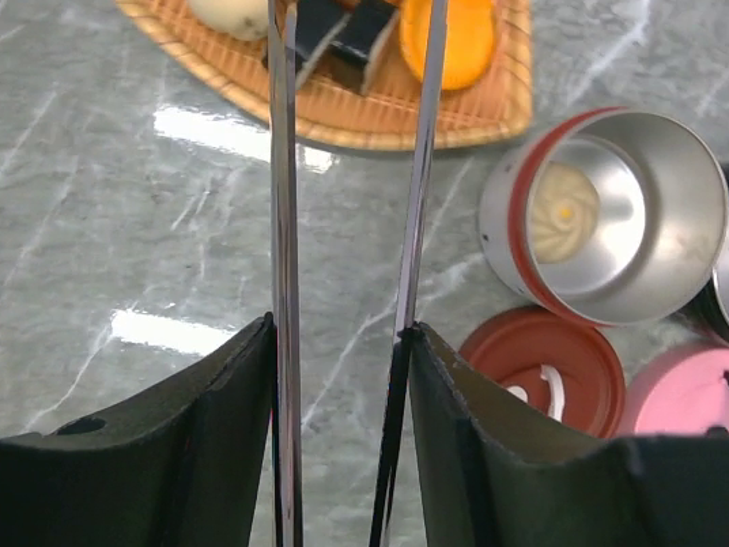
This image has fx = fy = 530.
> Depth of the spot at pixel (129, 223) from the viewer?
roughly 0.319m
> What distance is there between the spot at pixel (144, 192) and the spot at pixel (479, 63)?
roughly 0.208m
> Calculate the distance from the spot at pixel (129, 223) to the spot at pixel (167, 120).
roughly 0.066m
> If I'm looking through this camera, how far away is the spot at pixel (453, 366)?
roughly 0.107m
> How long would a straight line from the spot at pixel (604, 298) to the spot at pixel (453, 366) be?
roughly 0.252m
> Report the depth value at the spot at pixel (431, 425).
roughly 0.101m
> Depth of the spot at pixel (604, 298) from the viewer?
roughly 0.324m
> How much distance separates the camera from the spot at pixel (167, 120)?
roughly 0.314m
